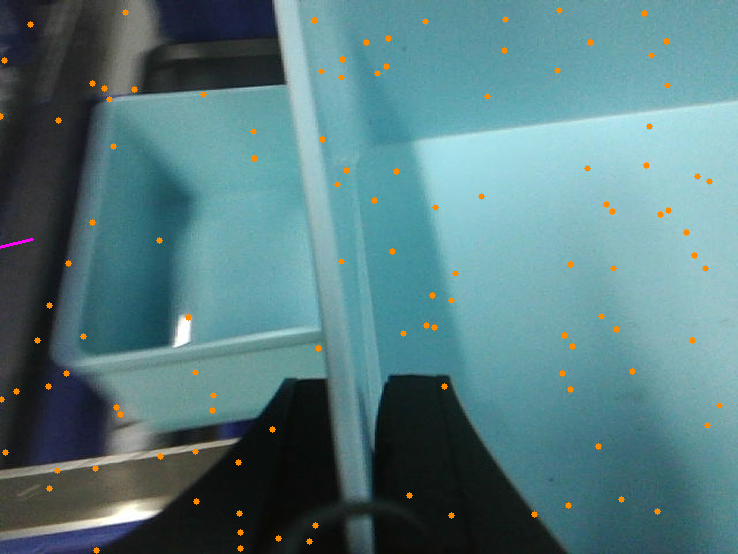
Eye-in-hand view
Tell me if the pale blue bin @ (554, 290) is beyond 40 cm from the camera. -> No.
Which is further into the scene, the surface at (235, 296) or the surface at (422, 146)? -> The surface at (235, 296).
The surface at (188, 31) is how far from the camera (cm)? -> 55.0 cm.
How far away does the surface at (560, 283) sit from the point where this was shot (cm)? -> 20.1 cm.
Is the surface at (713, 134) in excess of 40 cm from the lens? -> No.
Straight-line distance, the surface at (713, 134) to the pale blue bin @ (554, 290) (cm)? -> 9.7 cm.
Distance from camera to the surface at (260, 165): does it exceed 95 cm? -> No.
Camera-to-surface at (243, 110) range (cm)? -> 43.6 cm.
